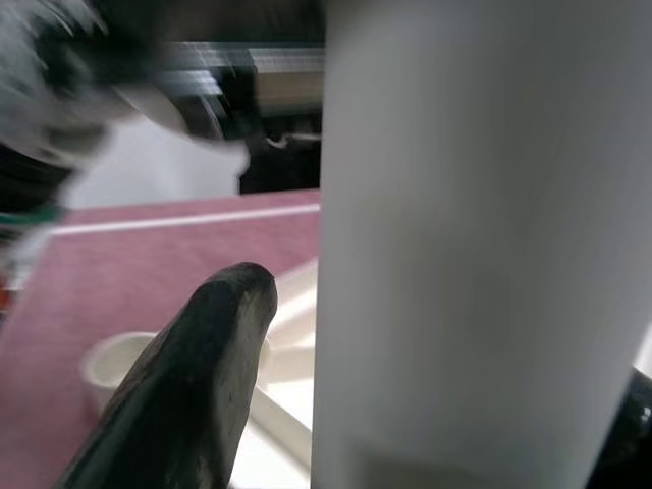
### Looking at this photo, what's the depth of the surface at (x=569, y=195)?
5.1 cm.

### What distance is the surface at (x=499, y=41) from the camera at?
Its depth is about 4.8 cm.

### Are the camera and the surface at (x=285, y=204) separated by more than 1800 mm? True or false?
false

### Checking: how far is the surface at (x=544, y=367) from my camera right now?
I'd say 6.2 cm.

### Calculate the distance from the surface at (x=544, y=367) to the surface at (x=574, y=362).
They're about 0.5 cm apart.

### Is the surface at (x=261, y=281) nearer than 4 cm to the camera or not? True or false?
false

